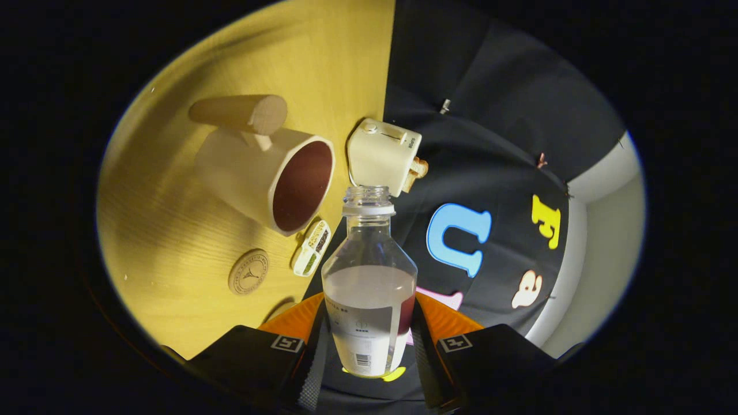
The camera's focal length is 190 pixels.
As for the round wooden coaster near column 249, row 272 and the small compartmented box near column 312, row 247, the farther away is the small compartmented box.
A straight line from the bottle near column 369, row 288 to the spot at pixel column 277, row 252 would be 25.0 cm long.
The distance between the lens and the bottle near column 369, row 288 is 9.5 cm.
Of the cup near column 271, row 176 and the spot at pixel column 488, row 106, the one in front from the camera's view is the cup near column 271, row 176.
Seen from the camera, the cream-coloured toaster-like appliance near column 383, row 155 lies at a depth of 38.2 cm.
